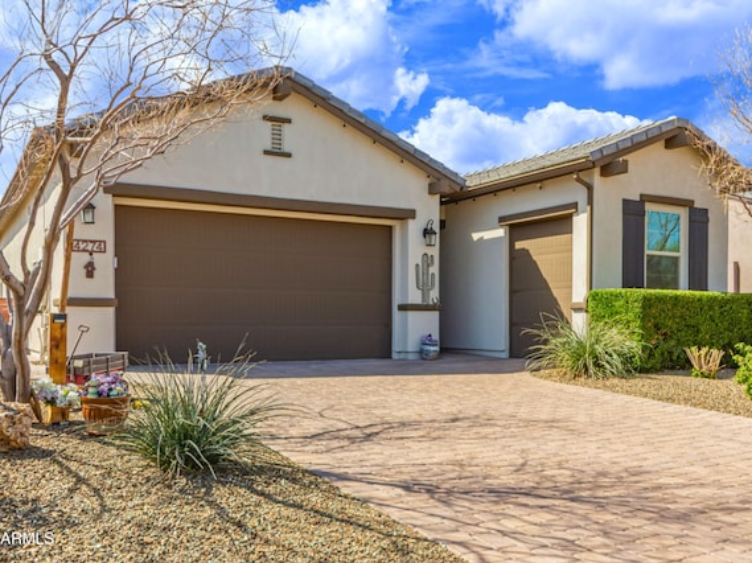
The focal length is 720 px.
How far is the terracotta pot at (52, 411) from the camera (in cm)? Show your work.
Edges: (29, 402), (69, 415)
Real size ~ 34.0 cm
Size in pixels = sqrt((69 - 29)**2 + (415 - 402)**2) = 42 px
Distance = focal length * real size / size in pixels = 720 * 34.0 / 42 = 582.9 cm
